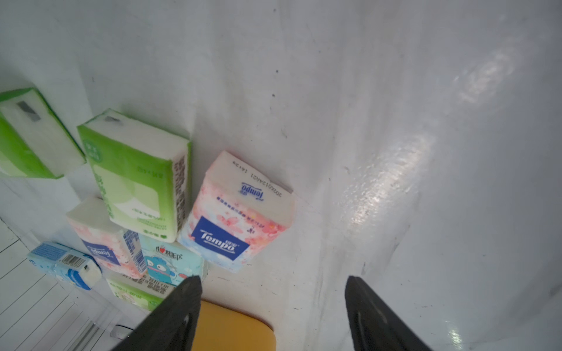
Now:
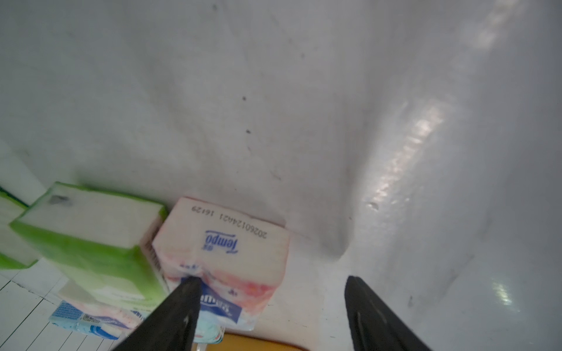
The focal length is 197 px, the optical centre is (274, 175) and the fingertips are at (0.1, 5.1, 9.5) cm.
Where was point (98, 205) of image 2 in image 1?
[142, 130]
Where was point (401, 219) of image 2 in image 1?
[363, 183]
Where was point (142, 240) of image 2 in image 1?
[174, 158]
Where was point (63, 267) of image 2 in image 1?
[103, 173]
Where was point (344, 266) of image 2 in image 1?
[318, 225]
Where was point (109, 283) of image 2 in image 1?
[137, 195]
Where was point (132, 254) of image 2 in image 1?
[166, 165]
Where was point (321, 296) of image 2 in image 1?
[295, 257]
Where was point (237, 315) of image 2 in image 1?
[240, 252]
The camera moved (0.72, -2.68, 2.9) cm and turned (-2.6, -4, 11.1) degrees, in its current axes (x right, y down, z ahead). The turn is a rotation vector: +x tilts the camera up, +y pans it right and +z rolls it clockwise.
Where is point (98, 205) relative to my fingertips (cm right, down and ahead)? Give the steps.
Match in image 1: (142, 130)
Lens distortion: small, but non-square pixels can throw off triangulation
Depth by eye ≈ 8.7 cm
Right of the camera = (x - centre x) × depth / focal length = (98 - 274) × 8.7 / 197 = -7.8 cm
Down from the camera = (y - centre y) × depth / focal length = (205 - 175) × 8.7 / 197 = 1.3 cm
Offset = (right, down, depth) - fingertips = (-7.8, 1.3, 8.7) - (0.1, 5.1, 9.5) = (-7.9, -3.8, -0.8) cm
Between the fingers? no
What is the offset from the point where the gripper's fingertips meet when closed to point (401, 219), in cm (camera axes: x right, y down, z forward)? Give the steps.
Match in image 1: (363, 183)
Lens distortion: small
Corrected for the turn = (363, 183) rotated by (2.6, 4, -11.1) degrees = (379, 155)
Disparity in y = 155 - 219 = -64 px
Pixels from centre = 155 - 175 = -20 px
Depth = (focal length × move down - pixels from centre × move ahead) / disparity = (197 × (-2.68) - (-20) × 2.9) / (-64) = (-527.96 - (-58)) / (-64) = -469.96 / (-64) = 7.3 cm
Right of the camera ≈ 4.8 cm
Down from the camera ≈ 1.5 cm
Offset = (right, down, depth) - fingertips = (4.8, 1.5, 7.3) - (0.1, 5.1, 9.5) = (4.7, -3.6, -2.2) cm
Between the fingers? no
